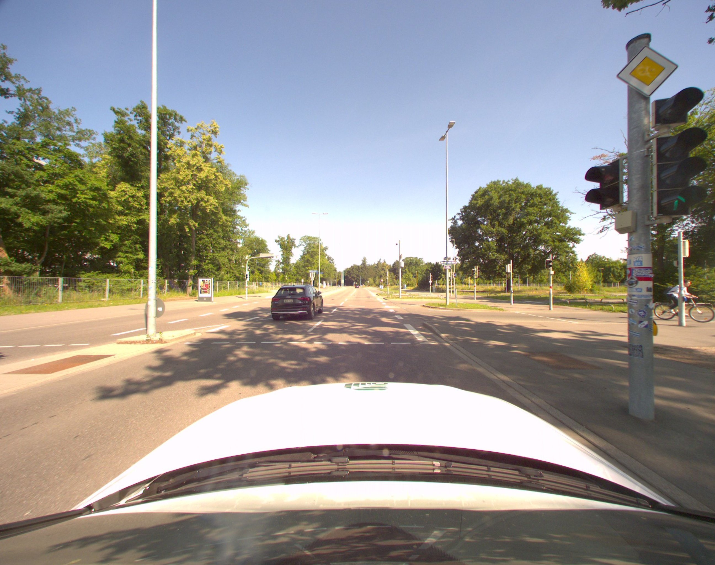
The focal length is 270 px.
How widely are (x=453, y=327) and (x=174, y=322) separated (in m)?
11.8

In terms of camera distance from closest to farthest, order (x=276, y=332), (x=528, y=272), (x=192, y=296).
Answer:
(x=276, y=332) → (x=192, y=296) → (x=528, y=272)

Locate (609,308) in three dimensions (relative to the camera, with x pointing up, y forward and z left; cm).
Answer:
(-168, 1651, -1524)

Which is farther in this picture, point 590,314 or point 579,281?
point 579,281

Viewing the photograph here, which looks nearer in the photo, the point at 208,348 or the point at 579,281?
the point at 208,348

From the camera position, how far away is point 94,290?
2469cm

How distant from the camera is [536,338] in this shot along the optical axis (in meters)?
7.15

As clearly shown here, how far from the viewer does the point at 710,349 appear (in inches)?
234

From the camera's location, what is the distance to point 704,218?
16975 mm

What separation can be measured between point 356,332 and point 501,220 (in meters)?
41.1

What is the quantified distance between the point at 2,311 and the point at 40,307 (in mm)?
2101

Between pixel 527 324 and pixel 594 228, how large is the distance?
1690 cm

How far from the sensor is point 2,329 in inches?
422

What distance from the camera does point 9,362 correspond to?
18.2ft

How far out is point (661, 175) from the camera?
2.69m

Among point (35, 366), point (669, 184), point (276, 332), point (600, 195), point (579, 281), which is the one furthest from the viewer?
point (579, 281)

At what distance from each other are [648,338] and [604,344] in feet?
6.54

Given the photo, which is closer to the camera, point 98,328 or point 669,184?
point 669,184

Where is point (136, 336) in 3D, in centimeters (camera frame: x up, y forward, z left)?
(-159, 780, 657)

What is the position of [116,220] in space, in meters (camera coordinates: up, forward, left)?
(5.54, 25.04, 23.04)

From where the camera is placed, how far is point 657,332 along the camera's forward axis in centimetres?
826

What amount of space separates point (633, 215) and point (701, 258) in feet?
16.6

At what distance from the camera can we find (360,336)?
8040mm
